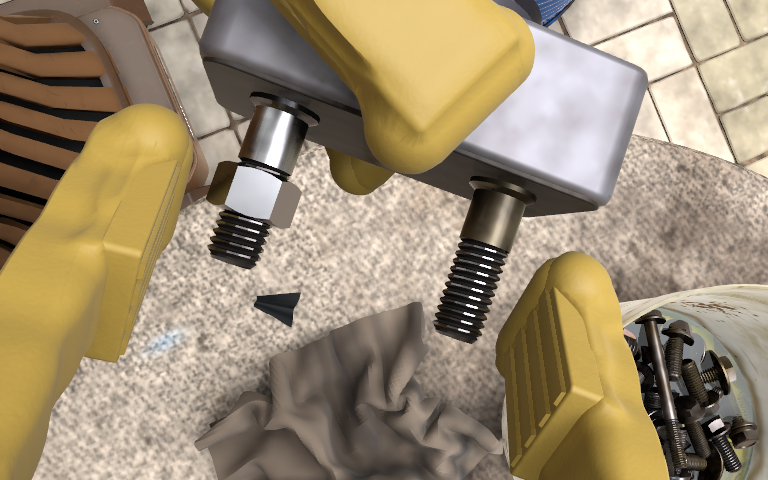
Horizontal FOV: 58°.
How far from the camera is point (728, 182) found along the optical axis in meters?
0.36

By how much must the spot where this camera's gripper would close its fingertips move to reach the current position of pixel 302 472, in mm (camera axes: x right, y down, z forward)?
(-31, 102, 170)

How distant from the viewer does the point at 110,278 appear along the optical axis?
9.5 cm

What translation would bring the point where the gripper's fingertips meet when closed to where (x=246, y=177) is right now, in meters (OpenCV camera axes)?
(-0.019, -0.013, -0.015)

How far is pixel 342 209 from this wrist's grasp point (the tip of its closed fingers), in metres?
0.20

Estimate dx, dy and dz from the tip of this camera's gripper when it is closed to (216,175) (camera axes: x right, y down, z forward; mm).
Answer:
(-25, -13, -9)

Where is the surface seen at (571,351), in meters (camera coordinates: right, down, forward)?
(0.031, 0.018, 0.113)

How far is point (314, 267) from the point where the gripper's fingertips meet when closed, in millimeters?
204

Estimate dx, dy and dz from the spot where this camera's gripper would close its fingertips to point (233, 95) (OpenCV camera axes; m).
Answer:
(-0.024, -0.030, 0.000)

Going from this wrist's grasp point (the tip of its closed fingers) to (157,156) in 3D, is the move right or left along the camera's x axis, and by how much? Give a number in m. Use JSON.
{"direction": "left", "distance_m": 0.032}

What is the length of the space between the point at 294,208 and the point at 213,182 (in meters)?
0.01

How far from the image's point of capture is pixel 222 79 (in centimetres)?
12.5

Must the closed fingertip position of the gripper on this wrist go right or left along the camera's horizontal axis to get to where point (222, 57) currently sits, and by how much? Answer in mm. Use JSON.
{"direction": "left", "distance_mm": 21}

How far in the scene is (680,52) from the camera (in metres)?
1.30

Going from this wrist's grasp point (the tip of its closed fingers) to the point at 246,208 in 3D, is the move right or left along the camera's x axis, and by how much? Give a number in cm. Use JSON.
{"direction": "left", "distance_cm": 1.9}

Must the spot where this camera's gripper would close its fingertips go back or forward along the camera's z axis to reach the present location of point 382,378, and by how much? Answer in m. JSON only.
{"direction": "forward", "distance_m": 0.192}

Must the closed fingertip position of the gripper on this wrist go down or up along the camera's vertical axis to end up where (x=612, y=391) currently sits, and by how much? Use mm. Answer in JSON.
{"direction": "down", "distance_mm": 22}

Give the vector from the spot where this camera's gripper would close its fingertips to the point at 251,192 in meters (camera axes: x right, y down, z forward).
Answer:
(-0.018, -0.010, -0.014)
